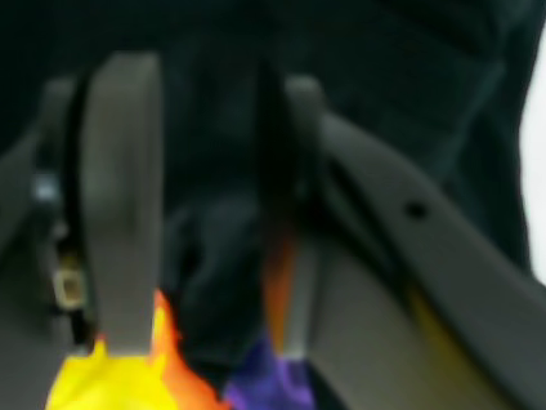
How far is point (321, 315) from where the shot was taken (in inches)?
3.80

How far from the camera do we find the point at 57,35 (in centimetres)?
21.3

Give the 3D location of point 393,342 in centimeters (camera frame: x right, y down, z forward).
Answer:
(1.2, 1.4, 7.8)

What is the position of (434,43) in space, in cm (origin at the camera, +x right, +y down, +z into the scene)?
(5.4, -5.6, 24.5)

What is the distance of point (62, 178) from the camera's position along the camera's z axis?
86 mm

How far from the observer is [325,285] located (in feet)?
0.306

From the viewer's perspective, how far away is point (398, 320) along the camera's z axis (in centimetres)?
7.6

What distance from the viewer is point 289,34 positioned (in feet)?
0.755

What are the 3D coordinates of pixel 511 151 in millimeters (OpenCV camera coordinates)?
(84, -20, 260)

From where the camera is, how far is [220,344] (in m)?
0.232

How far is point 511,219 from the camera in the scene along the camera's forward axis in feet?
0.851

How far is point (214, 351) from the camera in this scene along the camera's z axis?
23.1 cm
